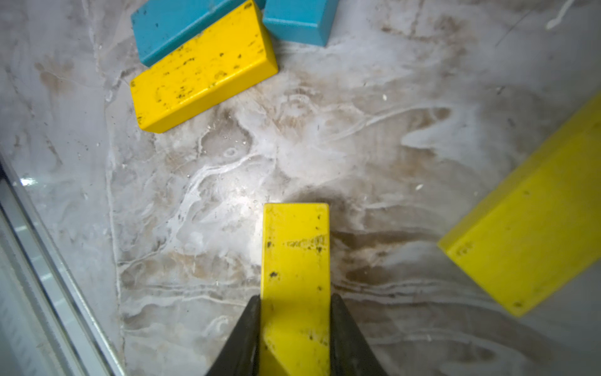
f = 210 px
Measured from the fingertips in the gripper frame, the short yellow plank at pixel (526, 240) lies 7.5 cm to the right, 4.2 cm up and 0.8 cm back.
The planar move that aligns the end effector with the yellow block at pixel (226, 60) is 3.6 cm to the left and 9.3 cm up.
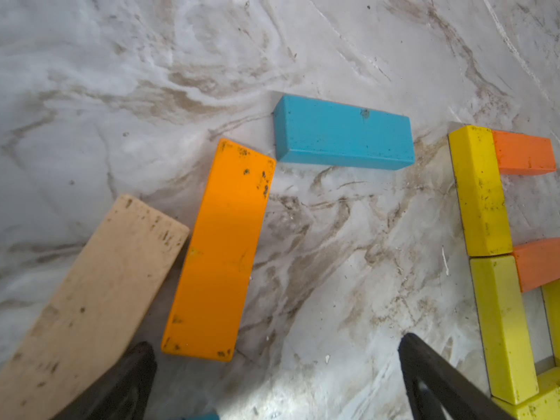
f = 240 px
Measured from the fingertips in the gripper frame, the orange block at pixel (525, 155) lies 21.3 cm to the right, 4.4 cm up and 13.4 cm forward.
